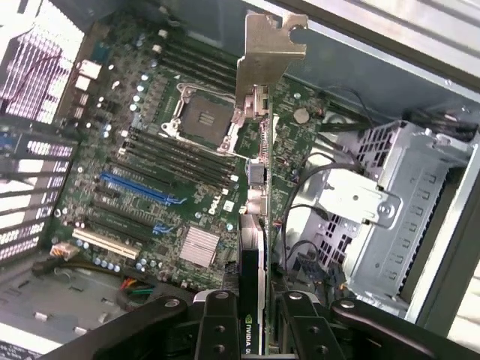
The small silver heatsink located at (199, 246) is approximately 4 centimeters in width.
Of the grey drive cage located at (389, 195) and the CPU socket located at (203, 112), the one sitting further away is the CPU socket.
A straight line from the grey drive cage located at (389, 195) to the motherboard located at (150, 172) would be 29 centimeters long.
